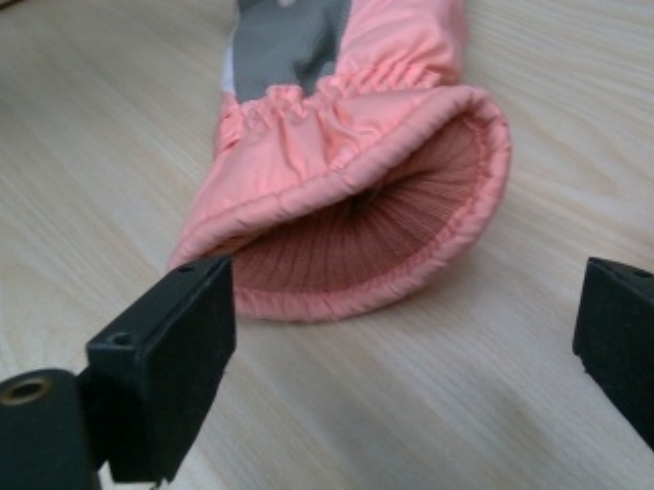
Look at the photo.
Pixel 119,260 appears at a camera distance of 16.5 cm.
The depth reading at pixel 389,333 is 13.5 cm.
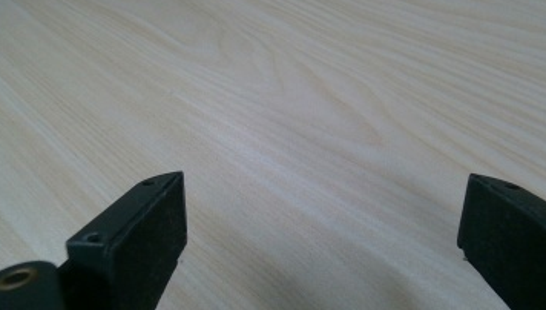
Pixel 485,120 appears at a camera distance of 15.9 cm.
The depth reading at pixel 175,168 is 15.7 cm.
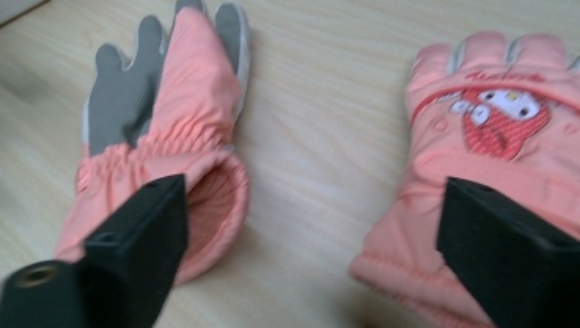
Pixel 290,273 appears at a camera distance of 17.1 cm.
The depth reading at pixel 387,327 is 15.5 cm.
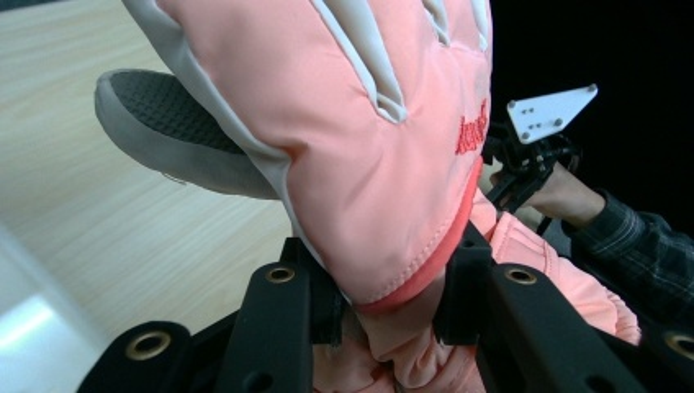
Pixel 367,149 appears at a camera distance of 7.2 cm.
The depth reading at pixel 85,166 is 30.9 cm.
